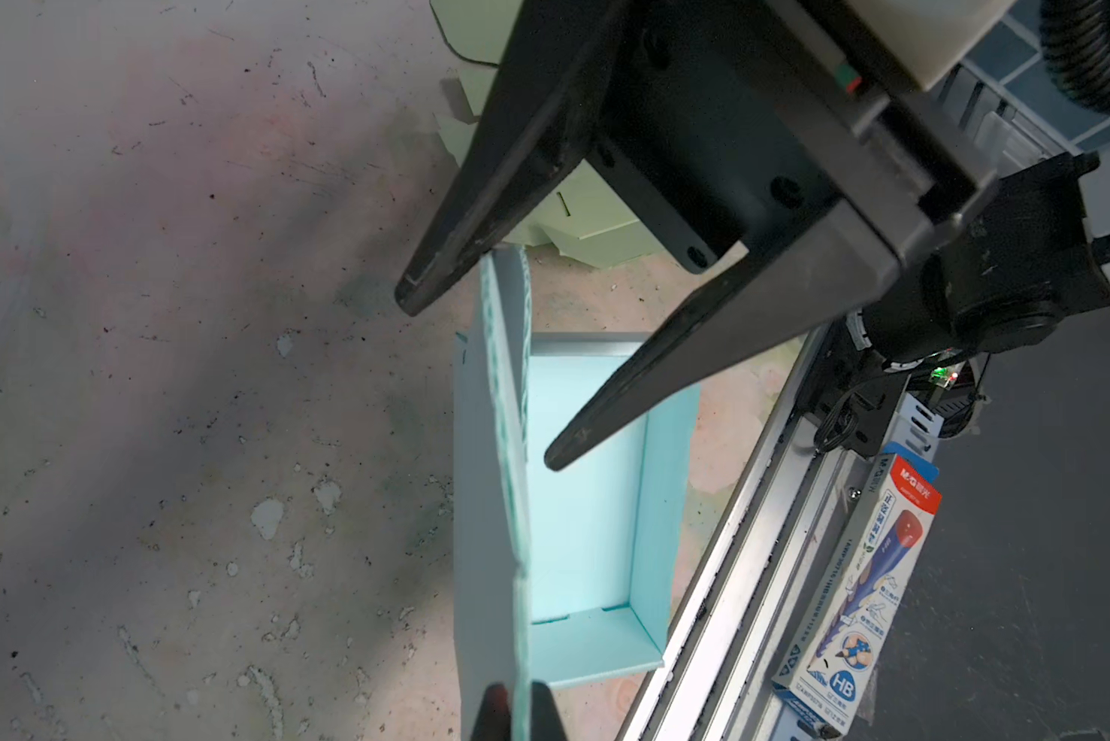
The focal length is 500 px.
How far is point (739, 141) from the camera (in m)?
0.110
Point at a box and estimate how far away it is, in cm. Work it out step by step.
Pixel: (827, 667)
Endpoints: (803, 719), (912, 466)
Apparent span = √((912 - 803)² + (719 - 466)²) = 275 px
Physical span ≈ 18.7 cm
Depth = focal length × physical span / apparent span = 500 × 18.7 / 275 = 34.0 cm
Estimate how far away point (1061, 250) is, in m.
0.272
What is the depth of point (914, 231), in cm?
9.9
